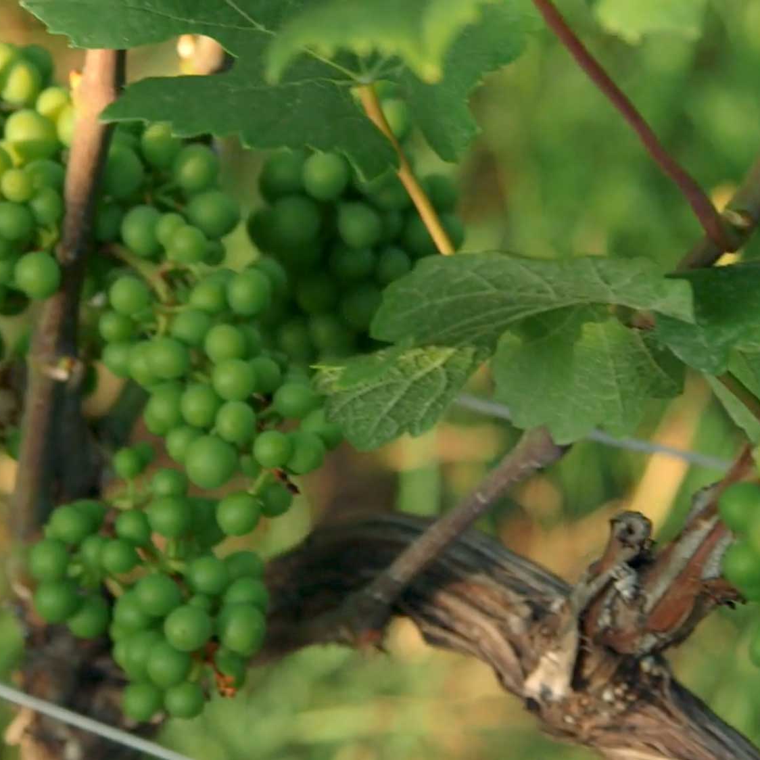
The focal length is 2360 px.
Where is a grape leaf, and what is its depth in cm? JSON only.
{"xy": [513, 295], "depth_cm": 56.8}
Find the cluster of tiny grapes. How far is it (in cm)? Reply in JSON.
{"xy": [198, 437], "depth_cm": 64.3}
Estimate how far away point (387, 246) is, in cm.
70.5
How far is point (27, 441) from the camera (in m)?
0.709
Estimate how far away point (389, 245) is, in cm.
70.6
